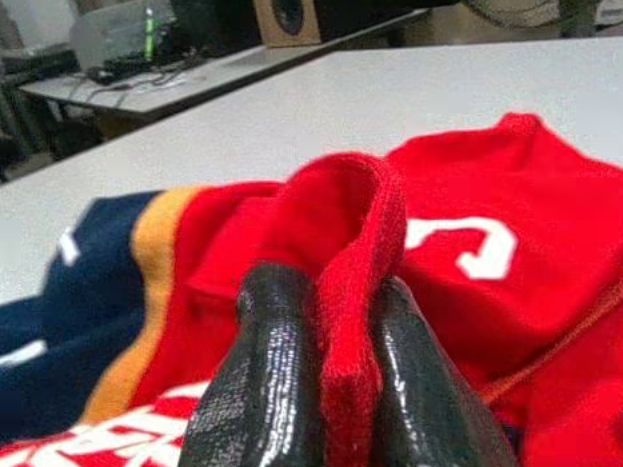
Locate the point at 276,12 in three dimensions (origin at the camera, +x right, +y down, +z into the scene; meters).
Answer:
(-0.076, -0.478, 1.167)

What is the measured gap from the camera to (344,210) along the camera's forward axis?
11.5cm

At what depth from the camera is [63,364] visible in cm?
19.5

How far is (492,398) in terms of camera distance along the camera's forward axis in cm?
15.5

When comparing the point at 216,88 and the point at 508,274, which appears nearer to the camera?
the point at 508,274

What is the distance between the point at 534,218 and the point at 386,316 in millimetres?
159

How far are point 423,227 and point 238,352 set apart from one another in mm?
149

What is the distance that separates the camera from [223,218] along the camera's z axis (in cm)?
19.2

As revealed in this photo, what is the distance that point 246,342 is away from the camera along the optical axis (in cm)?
7.0

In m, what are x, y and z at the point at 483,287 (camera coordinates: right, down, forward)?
(0.048, 0.015, 0.154)

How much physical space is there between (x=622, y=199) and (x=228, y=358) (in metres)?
0.233

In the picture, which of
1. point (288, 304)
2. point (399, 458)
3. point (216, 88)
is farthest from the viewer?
point (216, 88)

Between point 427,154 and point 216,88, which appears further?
point 216,88

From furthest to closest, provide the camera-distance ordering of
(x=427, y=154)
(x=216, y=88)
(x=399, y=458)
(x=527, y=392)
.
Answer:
(x=216, y=88) > (x=427, y=154) > (x=527, y=392) > (x=399, y=458)

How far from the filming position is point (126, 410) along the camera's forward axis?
18.3 centimetres

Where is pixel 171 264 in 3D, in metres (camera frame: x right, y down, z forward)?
(-0.050, 0.011, 0.189)

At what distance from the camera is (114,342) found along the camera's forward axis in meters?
0.194

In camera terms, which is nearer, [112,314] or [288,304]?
[288,304]

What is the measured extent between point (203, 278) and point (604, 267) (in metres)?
0.132

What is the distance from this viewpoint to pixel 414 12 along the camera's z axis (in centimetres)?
119.4

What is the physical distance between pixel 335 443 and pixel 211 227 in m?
0.137

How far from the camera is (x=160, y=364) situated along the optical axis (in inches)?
7.15

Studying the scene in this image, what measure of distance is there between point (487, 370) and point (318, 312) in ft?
0.321
